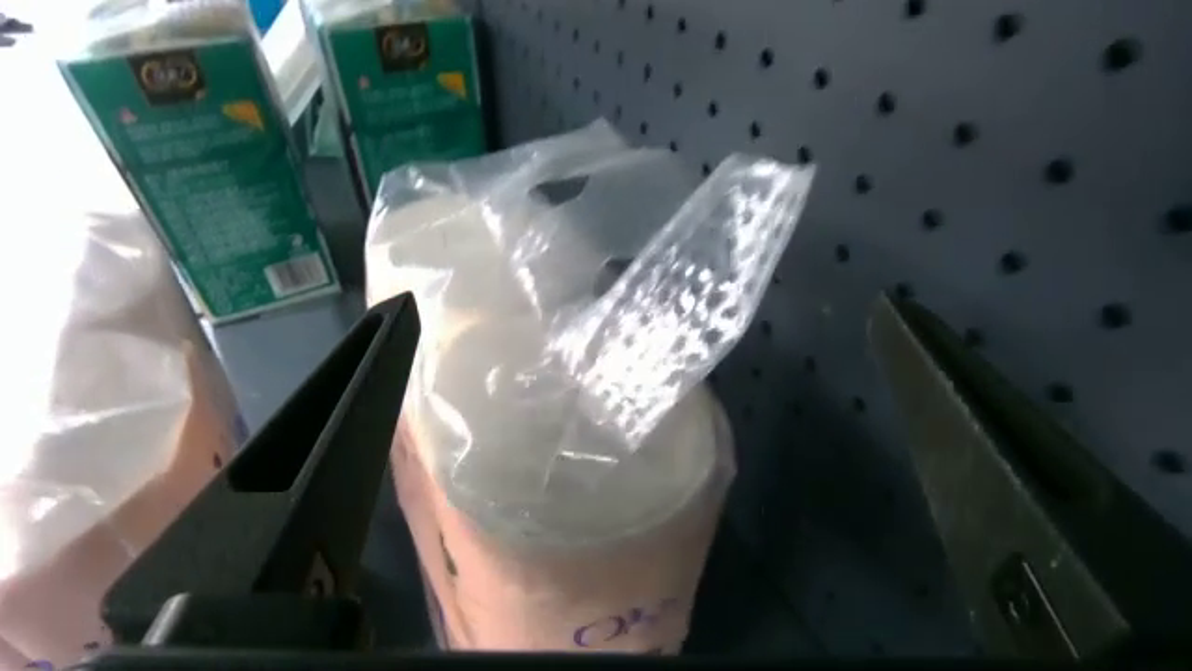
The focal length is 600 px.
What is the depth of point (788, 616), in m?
0.296
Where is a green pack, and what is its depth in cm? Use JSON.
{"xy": [189, 120], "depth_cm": 38.4}
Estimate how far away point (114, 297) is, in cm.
18.7
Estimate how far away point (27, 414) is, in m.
0.147
